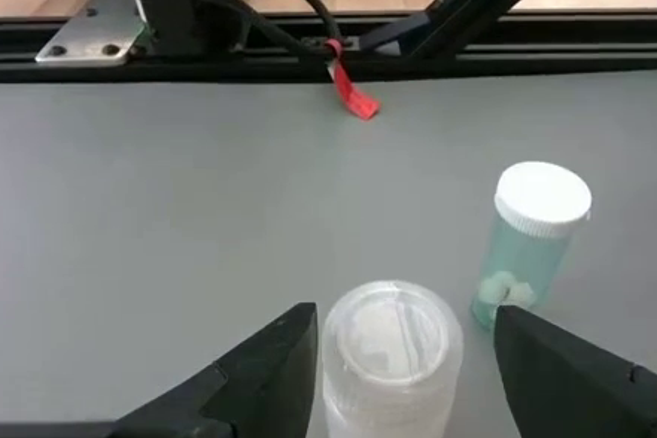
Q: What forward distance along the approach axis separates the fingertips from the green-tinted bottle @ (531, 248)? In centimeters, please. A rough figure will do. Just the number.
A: 3
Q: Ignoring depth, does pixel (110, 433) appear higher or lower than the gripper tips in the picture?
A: lower
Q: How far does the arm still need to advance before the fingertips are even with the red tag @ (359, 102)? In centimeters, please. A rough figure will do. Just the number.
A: 18
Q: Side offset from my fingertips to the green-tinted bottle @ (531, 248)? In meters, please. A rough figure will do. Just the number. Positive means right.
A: 0.04
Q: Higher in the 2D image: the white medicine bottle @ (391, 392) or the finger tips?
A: the finger tips
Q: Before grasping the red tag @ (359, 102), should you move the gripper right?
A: no
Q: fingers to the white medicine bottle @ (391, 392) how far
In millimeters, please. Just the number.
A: 16
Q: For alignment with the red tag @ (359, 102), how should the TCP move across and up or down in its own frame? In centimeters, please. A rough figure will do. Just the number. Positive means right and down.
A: -1, -4
